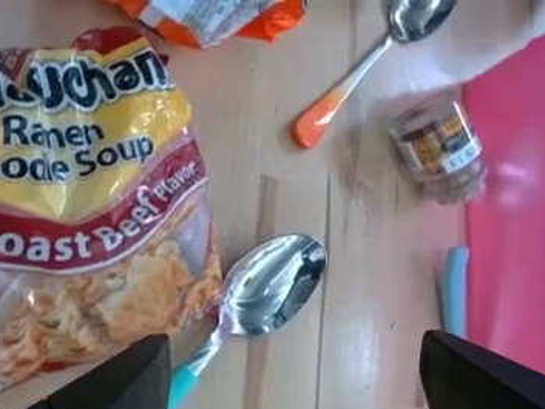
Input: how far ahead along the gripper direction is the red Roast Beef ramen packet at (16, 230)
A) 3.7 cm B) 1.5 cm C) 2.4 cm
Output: A
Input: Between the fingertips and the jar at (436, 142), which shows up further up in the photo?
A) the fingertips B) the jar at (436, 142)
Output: B
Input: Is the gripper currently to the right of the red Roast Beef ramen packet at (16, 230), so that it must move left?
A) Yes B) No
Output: A
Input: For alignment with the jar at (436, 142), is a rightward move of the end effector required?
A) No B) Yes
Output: B
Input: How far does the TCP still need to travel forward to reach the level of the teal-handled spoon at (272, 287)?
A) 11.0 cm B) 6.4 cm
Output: A
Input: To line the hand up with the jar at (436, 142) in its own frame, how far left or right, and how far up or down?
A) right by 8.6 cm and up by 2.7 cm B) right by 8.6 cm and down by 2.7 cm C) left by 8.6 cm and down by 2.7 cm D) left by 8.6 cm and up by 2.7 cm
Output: A
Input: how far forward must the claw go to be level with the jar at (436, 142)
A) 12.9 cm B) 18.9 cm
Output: B
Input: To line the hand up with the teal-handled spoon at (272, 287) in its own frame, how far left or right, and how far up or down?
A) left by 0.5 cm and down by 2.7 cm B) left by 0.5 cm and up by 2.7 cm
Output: A
